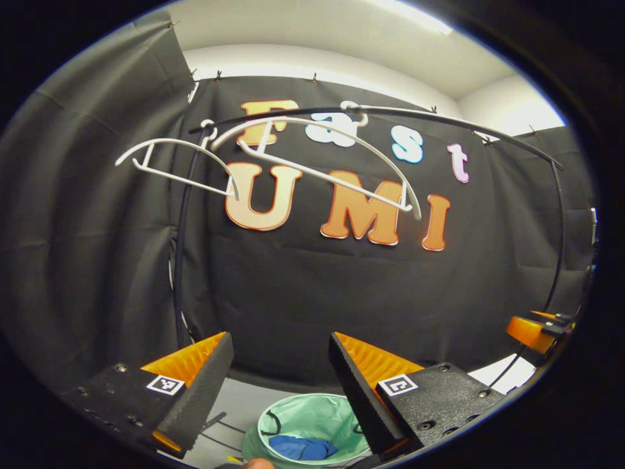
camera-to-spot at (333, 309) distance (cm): 85.1
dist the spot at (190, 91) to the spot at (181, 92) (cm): 10.5
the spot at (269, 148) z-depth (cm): 81.0
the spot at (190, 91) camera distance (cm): 71.5
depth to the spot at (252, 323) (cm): 83.8
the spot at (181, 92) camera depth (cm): 64.3
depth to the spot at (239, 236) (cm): 81.1
